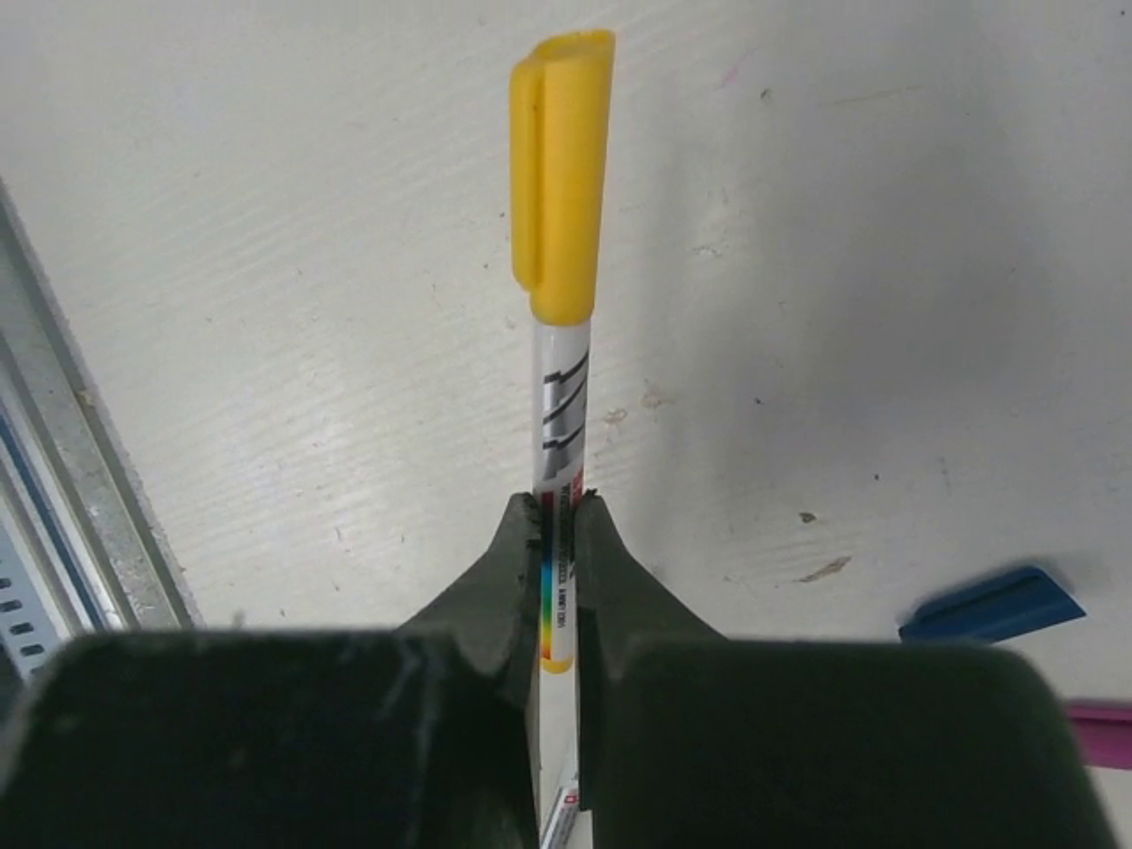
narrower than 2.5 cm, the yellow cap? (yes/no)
Yes

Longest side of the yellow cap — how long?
About 4.1 cm, I think.

